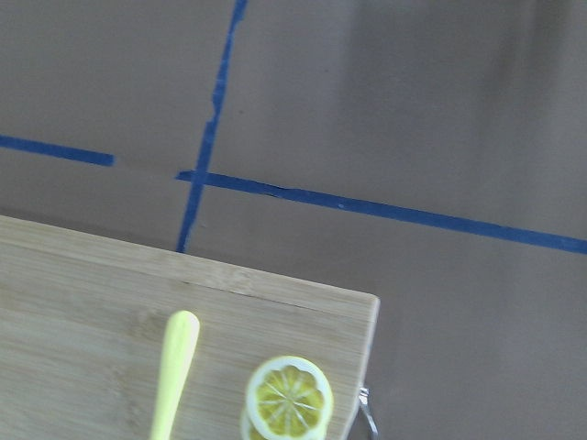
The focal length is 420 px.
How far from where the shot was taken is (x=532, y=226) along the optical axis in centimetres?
30.9

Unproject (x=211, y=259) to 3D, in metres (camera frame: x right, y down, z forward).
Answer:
(-0.064, 0.032, 0.325)

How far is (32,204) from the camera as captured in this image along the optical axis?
0.343 m

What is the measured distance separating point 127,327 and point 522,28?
37.2 centimetres

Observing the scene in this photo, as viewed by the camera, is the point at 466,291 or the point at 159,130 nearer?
the point at 466,291

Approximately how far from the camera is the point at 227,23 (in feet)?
1.127

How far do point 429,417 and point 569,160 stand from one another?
0.213 metres

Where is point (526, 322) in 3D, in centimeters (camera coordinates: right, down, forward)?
(16.6, 7.4, 30.3)

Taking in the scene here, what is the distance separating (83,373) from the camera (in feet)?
1.022

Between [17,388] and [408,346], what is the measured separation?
29.2cm

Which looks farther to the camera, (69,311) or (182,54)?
(182,54)

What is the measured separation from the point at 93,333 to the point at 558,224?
1.149ft

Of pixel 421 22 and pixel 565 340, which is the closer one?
pixel 565 340

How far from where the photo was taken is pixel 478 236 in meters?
0.311

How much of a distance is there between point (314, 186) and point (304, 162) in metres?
0.020

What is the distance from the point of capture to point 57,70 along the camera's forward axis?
354 mm

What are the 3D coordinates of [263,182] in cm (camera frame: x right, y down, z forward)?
(-2.4, -2.8, 32.8)

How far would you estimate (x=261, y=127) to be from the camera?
0.333 metres

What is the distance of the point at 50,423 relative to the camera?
1.018ft

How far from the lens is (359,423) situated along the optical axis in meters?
0.302

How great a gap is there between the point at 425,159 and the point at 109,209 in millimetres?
249
